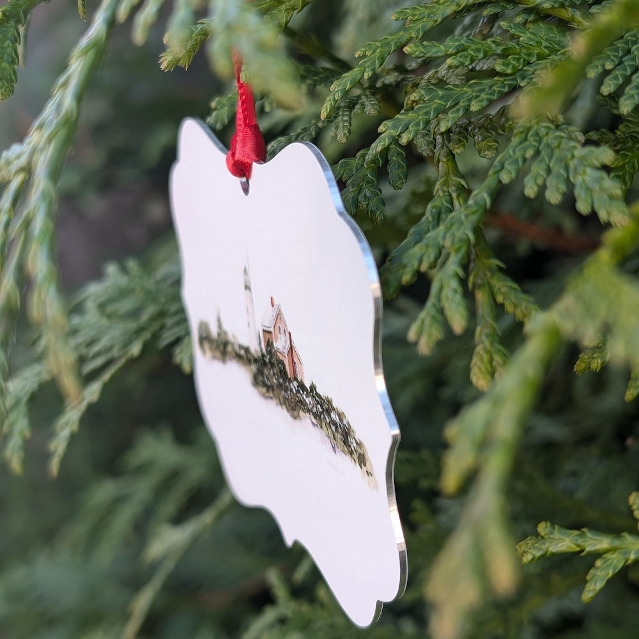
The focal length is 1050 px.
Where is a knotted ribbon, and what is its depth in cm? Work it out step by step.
Position in the image: (244, 130)
Opposite edges: (238, 53), (246, 178)
Size in pixels = √((246 - 238)² + (178 - 53)²) = 125 px
Real size ≈ 2.0 cm
Depth = focal length × real size / size in pixels = 1050 × 2.0 / 125 = 16.8 cm
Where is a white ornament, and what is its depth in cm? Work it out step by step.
Position in the image: (316, 342)
Opposite edges: (201, 123), (370, 622)
Size in pixels = √((370 - 201)² + (622 - 123)²) = 527 px
Real size ≈ 8.2 cm
Depth = focal length × real size / size in pixels = 1050 × 8.2 / 527 = 16.3 cm
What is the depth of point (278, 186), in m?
0.158
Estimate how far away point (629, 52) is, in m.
0.164
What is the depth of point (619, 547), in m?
0.162
